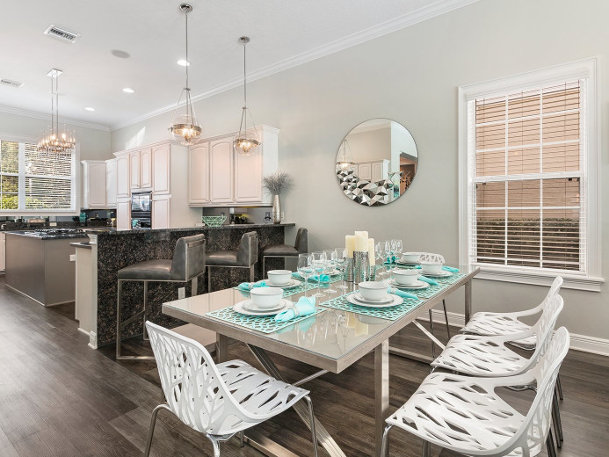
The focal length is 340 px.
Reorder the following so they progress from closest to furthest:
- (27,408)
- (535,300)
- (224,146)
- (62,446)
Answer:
1. (62,446)
2. (27,408)
3. (535,300)
4. (224,146)

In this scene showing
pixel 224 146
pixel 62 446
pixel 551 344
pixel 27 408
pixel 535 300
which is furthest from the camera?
pixel 224 146

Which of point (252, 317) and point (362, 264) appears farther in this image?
point (362, 264)

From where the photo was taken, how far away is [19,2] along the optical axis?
3.51m

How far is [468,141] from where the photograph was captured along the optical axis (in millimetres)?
3392

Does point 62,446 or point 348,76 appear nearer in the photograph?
point 62,446

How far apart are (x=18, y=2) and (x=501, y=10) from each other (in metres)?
4.80

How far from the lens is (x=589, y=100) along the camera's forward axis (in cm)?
278

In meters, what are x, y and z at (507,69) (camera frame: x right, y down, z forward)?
(1.90, -1.49, 3.15)

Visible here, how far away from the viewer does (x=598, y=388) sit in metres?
2.26

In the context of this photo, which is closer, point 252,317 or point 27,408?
point 252,317

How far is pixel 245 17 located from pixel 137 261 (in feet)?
9.44

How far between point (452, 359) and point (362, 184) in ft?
8.92

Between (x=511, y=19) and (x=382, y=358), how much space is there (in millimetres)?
3431

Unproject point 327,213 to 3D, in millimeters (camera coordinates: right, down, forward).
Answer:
(307, -191, 4504)

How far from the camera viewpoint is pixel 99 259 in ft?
10.0

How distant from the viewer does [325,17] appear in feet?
12.3

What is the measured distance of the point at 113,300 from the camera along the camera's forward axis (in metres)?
3.17

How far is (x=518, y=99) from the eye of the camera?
316 cm

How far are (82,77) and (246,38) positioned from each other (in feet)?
10.0

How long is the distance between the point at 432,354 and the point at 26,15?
17.6 feet

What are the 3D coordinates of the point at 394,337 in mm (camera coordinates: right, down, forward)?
(846, 1031, 3177)

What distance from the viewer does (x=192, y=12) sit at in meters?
3.67
